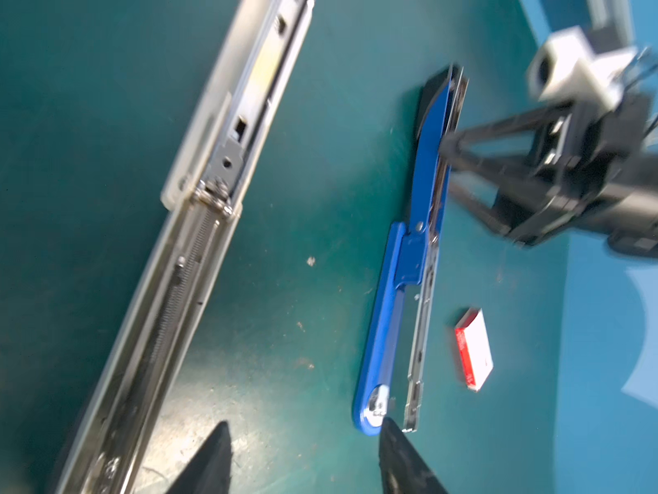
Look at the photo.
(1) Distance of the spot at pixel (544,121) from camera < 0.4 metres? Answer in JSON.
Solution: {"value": true}
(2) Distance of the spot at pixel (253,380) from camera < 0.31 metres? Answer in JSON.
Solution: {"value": true}
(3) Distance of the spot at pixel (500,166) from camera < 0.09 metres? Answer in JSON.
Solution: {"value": false}
